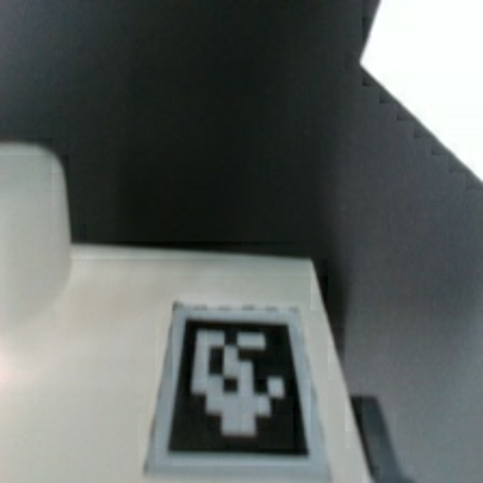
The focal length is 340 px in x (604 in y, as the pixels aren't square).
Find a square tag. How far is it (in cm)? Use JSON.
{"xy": [238, 397], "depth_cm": 5.5}
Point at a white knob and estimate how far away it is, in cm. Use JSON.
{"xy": [33, 214], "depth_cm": 5.1}
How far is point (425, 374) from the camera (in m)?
0.091
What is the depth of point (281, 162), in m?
0.077
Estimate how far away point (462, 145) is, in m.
0.077
